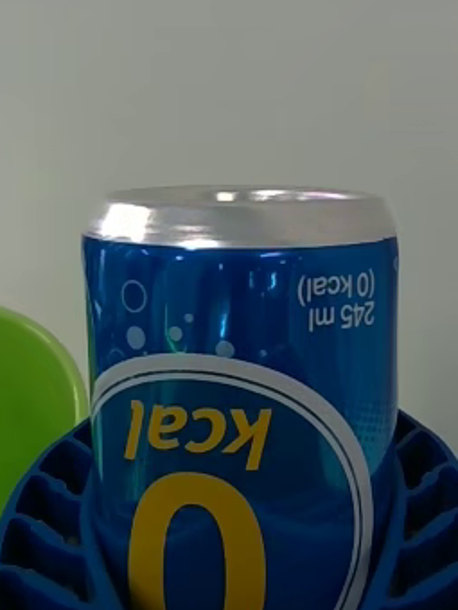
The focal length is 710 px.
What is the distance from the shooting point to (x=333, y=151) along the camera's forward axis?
278 mm

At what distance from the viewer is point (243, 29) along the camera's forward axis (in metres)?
0.28

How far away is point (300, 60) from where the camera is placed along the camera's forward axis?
0.871ft

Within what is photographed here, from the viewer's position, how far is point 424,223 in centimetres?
26.7

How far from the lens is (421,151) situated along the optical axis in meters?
0.25

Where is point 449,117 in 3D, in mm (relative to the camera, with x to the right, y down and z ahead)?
(77, -65, 238)

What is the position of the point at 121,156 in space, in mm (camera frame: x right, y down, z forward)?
(-57, -79, 369)

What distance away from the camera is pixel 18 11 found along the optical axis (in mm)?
366

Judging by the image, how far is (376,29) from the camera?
0.24m

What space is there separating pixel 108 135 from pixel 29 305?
202 millimetres

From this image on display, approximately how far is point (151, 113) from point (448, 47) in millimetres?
158

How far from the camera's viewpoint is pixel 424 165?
0.25m

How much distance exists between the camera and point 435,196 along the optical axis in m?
0.26

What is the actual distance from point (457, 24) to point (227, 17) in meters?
0.10

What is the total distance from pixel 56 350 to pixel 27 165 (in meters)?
0.20

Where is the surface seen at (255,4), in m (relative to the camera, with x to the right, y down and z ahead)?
(0.011, -0.118, 0.265)

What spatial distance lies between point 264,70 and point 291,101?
0.02m

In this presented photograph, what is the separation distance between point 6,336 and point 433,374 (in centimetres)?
18.1
